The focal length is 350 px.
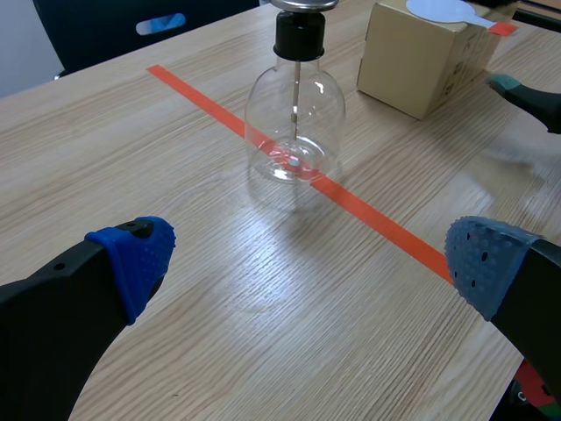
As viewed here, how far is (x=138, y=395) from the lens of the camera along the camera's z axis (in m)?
0.218

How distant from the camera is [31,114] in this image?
1.323 feet

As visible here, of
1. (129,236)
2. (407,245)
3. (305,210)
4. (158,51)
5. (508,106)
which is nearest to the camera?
(129,236)

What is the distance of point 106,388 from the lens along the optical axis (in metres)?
0.221

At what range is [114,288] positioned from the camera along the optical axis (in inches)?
3.35

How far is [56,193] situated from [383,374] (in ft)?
1.066

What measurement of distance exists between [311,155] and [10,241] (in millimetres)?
269

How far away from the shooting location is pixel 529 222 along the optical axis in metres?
0.305

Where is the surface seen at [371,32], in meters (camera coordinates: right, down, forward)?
(0.098, -0.207, 0.382)

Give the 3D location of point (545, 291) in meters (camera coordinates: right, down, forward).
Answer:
(0.056, 0.016, 0.073)

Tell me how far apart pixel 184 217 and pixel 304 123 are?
13.3cm

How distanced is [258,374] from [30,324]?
0.613ft

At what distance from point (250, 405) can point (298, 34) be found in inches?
9.91

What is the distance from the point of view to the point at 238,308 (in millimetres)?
254

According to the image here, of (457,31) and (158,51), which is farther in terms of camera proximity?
(158,51)

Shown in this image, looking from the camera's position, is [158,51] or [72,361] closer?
[72,361]

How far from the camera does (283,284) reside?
0.266 m

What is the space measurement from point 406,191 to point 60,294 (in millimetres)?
308

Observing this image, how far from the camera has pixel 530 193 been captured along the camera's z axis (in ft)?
1.071

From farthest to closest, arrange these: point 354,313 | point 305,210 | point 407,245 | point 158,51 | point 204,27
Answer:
point 204,27 → point 158,51 → point 305,210 → point 407,245 → point 354,313

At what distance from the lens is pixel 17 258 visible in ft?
0.923

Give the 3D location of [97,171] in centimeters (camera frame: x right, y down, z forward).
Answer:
(-18.7, -4.6, 34.4)

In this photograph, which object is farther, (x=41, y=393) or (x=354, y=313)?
(x=354, y=313)
